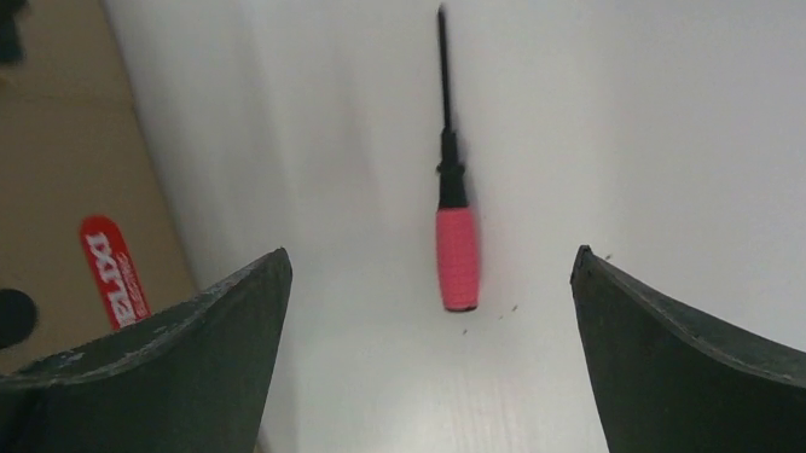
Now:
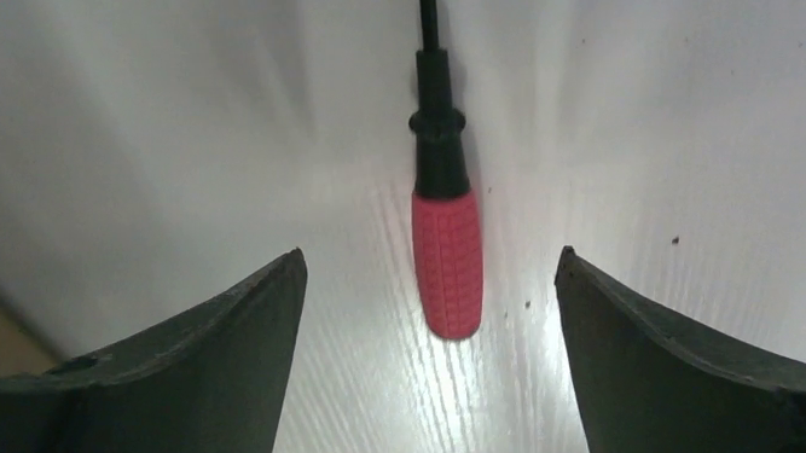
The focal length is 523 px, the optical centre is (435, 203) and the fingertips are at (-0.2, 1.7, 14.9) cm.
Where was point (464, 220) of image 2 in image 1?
[465, 224]
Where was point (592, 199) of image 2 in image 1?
[565, 223]
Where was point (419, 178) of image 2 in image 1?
[441, 198]
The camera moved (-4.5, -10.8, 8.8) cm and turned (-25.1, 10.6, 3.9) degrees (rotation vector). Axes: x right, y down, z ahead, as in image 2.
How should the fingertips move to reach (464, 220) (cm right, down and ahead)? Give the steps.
Match in image 1: (465, 224)
Lens distortion: small
Corrected for the turn = (465, 224) rotated by (25.1, -10.6, -3.9) degrees = (358, -17)
Shift in y = -17 − 220 = -237 px
Pixels from centre = -17 − 203 = -220 px
Depth = (focal length × move down − pixels from centre × move ahead) ÷ shift = (523 × (-10.8) − (-220) × 8.8) ÷ (-237) = (-5648.4 − (-1936)) ÷ (-237) = -3712.4 ÷ (-237) = 15.7 cm
Right of the camera = (x − centre x) × depth ÷ focal length = (464 − 435) × 15.7 ÷ 523 = 0.9 cm
Down from the camera = (y − centre y) × depth ÷ focal length = (220 − 203) × 15.7 ÷ 523 = 0.5 cm
Offset = (right, down, depth) − fingertips = (0.9, 0.5, 15.7) − (-0.2, 1.7, 14.9) = (1.1, -1.2, 0.8) cm
Between the fingers? maybe
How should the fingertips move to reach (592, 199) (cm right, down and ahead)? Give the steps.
Match in image 1: (565, 223)
Lens distortion: small
Corrected for the turn = (565, 223) rotated by (25.1, -10.6, -3.9) degrees = (464, -22)
Shift in y = -22 − 199 = -221 px
Pixels from centre = -22 − 203 = -225 px
Depth = (focal length × move down − pixels from centre × move ahead) ÷ shift = (523 × (-10.8) − (-225) × 8.8) ÷ (-221) = (-5648.4 − (-1980)) ÷ (-221) = -3668.4 ÷ (-221) = 16.6 cm
Right of the camera = (x − centre x) × depth ÷ focal length = (592 − 435) × 16.6 ÷ 523 = 5.0 cm
Down from the camera = (y − centre y) × depth ÷ focal length = (199 − 203) × 16.6 ÷ 523 = -0.1 cm
Offset = (right, down, depth) − fingertips = (5.0, -0.1, 16.6) − (-0.2, 1.7, 14.9) = (5.2, -1.8, 1.7) cm
Between the fingers? no
